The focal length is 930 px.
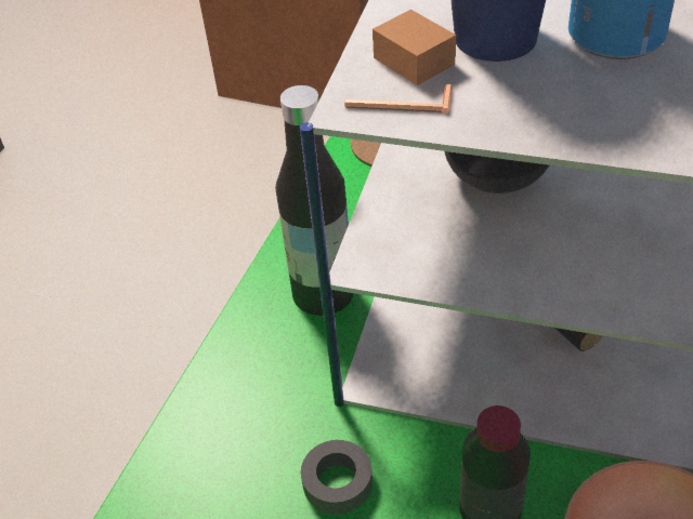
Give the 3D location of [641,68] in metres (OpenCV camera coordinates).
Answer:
(0.194, -0.126, 0.611)

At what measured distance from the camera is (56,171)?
7.577 ft

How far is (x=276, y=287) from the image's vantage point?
907 millimetres

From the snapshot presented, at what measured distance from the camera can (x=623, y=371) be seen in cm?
80.5

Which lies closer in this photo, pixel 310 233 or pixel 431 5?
pixel 431 5

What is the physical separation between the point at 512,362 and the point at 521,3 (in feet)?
1.126

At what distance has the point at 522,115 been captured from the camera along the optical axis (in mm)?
585

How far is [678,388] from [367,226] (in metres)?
0.303

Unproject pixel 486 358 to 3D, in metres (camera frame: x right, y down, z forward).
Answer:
(0.124, 0.088, 0.825)

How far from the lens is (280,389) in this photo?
2.696 ft

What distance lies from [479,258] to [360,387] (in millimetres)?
178

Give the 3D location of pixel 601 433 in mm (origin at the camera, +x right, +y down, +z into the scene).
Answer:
(210, 143, 764)

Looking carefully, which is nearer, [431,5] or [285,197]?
[431,5]

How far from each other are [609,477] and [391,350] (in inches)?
8.65

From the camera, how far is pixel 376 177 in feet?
2.548

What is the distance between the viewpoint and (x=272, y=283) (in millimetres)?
910

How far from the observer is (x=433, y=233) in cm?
72.7

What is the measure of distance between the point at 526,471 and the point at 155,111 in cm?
197.1

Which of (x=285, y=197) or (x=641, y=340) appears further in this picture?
(x=285, y=197)

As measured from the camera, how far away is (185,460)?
0.778m

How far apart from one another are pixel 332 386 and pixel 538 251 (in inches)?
8.27
